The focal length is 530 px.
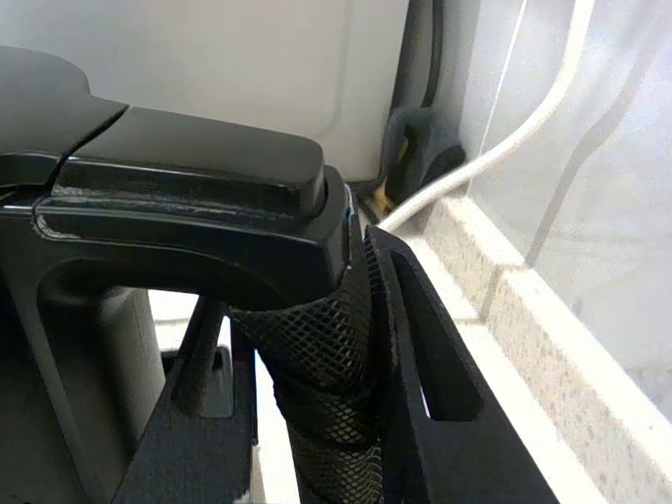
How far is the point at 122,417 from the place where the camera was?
0.107 meters

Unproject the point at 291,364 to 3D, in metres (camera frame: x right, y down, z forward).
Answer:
(-0.008, 0.019, 0.089)

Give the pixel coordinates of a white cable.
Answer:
(513, 142)

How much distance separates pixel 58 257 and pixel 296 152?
0.040 m

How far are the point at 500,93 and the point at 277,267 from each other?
0.305 m

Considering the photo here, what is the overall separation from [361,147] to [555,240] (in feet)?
0.576

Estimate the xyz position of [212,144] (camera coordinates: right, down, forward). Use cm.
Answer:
(-2.0, -1.7, 8.4)

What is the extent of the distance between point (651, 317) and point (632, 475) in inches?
2.73

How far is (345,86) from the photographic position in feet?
1.281

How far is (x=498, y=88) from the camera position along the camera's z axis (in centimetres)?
34.5

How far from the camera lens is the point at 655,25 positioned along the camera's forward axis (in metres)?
0.234

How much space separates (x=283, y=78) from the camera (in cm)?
36.1

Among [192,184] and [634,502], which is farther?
[634,502]

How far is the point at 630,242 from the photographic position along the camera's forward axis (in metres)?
0.258

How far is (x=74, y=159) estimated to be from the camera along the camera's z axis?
0.240 ft

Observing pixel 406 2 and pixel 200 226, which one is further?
pixel 406 2

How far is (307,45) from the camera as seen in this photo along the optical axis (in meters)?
0.356

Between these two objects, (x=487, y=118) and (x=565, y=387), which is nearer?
(x=565, y=387)

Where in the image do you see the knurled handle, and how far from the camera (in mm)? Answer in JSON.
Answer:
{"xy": [329, 360], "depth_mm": 88}
